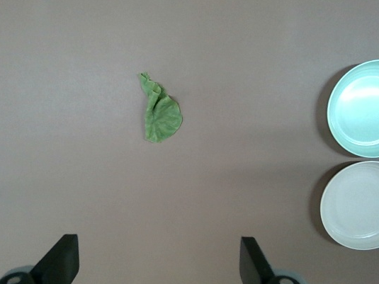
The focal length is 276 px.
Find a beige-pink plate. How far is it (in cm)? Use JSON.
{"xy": [363, 204], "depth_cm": 60.1}
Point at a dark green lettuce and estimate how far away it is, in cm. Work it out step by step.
Pixel: (158, 112)
Edges: (145, 108), (179, 104)
Apparent size = √((179 − 145)² + (108 − 104)²) = 34 px
True size ≈ 7.0 cm
Distance = focal length × true size ÷ apparent size = 276 × 7.0 ÷ 34 = 56.8 cm
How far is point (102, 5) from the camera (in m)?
0.563
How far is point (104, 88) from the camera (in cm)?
58.6
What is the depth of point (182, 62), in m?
0.576
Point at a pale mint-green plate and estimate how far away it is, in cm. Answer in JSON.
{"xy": [366, 105], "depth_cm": 57.4}
